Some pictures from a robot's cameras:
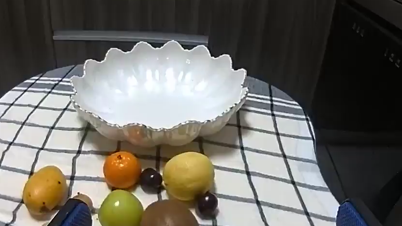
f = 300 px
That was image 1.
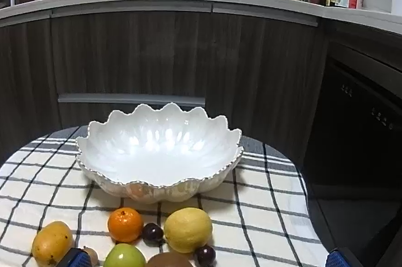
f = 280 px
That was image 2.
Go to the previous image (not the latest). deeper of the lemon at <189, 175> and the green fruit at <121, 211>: The lemon.
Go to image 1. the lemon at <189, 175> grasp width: 63 mm.
